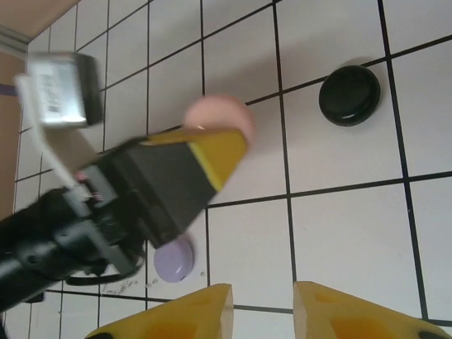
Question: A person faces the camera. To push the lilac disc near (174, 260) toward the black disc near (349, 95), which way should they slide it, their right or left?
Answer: left

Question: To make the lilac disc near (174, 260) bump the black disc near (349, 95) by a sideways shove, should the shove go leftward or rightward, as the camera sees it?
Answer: rightward

